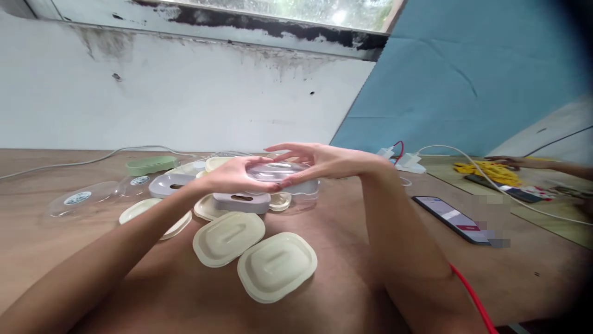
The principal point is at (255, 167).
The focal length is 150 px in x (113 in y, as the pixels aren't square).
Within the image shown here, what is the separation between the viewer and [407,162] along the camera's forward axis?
22.75 inches

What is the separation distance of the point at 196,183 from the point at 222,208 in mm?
136

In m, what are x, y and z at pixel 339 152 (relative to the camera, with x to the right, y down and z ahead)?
(0.116, -0.027, 0.203)

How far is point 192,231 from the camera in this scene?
0.303m

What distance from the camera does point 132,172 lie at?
0.416m

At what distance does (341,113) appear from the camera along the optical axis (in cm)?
54.0

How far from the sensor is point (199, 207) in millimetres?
342

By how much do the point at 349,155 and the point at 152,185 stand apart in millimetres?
410

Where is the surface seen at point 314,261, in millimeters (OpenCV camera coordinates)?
(100, 215, 254)

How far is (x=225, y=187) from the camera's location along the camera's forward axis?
0.217 m

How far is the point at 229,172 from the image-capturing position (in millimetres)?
235

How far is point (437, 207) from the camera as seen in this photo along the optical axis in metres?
0.407

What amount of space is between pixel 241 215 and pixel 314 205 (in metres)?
0.198

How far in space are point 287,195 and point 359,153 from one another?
8.74 inches

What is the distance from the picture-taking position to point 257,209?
12.49 inches

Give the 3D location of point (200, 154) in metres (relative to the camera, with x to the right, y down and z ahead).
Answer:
(-0.200, -0.065, 0.534)
